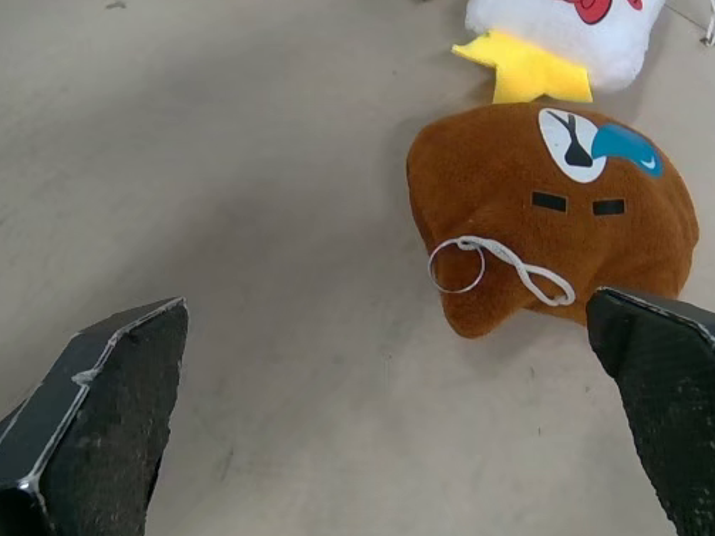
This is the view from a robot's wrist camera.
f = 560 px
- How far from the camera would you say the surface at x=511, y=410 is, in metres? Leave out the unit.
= 0.186
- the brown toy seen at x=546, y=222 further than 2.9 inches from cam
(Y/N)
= Y.
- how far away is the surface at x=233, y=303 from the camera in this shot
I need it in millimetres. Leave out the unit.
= 191
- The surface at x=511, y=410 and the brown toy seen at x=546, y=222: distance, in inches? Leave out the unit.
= 2.5
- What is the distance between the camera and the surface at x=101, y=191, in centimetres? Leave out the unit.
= 20.4
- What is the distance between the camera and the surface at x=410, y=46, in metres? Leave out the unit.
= 0.251
